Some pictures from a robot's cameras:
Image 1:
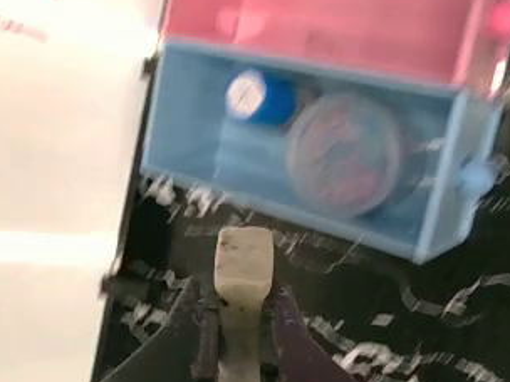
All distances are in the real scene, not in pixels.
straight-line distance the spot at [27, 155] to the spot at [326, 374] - 366 mm
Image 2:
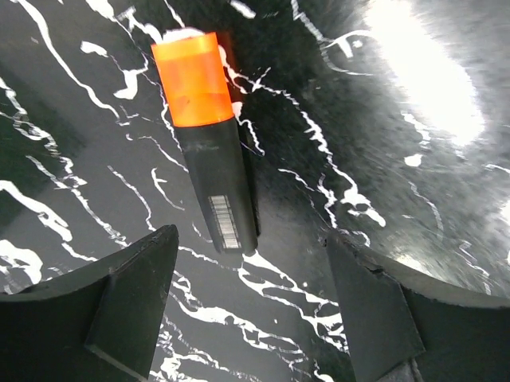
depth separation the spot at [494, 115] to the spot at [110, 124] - 31 mm
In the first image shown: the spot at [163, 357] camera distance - 96 mm
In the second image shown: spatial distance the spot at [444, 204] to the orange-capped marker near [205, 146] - 113 mm
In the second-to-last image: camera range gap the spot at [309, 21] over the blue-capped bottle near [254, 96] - 57 mm
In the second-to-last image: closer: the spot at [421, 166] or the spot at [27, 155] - the spot at [421, 166]
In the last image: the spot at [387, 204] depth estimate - 149 mm
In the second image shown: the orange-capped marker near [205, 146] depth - 133 mm
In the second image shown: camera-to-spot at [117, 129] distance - 154 mm
